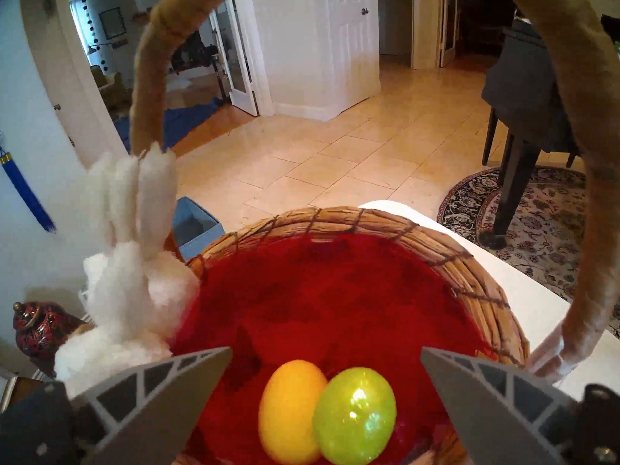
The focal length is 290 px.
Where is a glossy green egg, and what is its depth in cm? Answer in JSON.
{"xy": [354, 416], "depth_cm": 11.1}
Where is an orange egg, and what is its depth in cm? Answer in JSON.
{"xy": [291, 410], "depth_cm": 13.6}
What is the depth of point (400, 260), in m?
0.203
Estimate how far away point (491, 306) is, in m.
0.165
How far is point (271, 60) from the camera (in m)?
2.678
